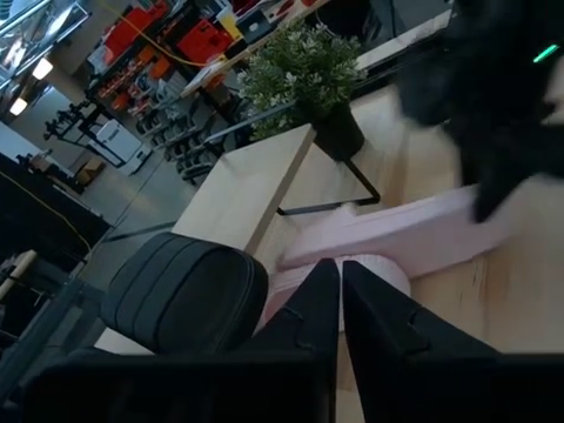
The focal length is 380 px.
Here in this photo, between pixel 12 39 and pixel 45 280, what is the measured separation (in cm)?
337.9

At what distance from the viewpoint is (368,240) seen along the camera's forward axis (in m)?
0.344

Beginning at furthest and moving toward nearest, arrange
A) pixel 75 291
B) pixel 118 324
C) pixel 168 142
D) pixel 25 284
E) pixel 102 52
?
pixel 168 142 > pixel 102 52 > pixel 75 291 > pixel 25 284 > pixel 118 324

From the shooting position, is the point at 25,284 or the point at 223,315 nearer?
the point at 223,315

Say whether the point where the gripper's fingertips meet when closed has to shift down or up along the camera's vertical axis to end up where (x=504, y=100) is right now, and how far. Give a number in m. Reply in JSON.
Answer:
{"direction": "up", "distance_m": 0.096}

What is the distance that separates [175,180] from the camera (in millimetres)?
4338

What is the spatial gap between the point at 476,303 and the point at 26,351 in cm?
279.0

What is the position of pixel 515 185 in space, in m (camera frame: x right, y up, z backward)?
(0.145, 0.016, -0.226)

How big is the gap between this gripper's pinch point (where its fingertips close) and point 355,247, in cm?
25.0

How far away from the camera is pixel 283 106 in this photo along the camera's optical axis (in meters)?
0.504

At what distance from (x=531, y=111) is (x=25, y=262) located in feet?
9.151

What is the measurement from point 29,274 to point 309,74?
8.387 feet

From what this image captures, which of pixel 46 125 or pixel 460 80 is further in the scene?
pixel 46 125

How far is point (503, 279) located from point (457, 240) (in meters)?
0.052

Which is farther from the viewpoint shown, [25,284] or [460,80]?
[25,284]

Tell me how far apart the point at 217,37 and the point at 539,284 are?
3046mm

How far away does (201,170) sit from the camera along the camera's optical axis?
3.671 metres

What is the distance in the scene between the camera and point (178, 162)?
3766 mm

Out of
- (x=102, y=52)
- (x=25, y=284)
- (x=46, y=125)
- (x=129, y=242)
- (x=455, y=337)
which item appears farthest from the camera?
(x=46, y=125)

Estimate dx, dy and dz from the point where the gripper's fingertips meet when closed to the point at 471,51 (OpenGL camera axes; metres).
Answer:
(0.108, 0.126, -0.135)

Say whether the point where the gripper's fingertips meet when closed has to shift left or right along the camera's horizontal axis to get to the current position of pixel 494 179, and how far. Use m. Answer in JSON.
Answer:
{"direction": "right", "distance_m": 0.119}

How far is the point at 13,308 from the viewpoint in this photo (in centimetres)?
261.1

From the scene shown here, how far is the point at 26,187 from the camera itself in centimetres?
401.6

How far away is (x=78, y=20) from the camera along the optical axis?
4.647m

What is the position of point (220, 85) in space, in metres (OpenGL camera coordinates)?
(-0.546, 1.128, -3.451)

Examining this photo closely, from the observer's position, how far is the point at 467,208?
298 millimetres

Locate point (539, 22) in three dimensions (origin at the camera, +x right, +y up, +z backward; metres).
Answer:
(0.134, 0.098, -0.189)
